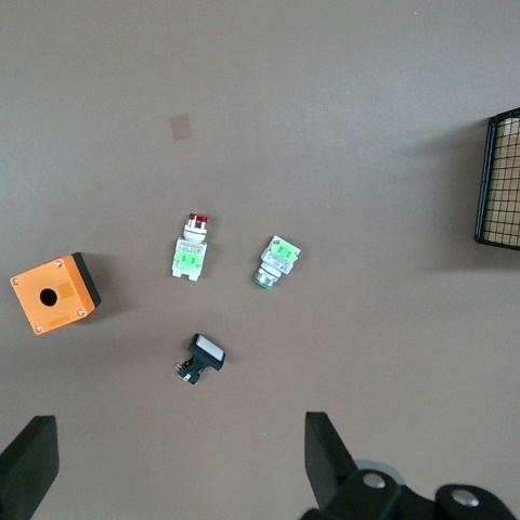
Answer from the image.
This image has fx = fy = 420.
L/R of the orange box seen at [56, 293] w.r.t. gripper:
left
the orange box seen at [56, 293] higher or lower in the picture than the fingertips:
higher
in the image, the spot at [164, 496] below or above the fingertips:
below
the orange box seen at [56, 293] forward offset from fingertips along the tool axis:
34 cm
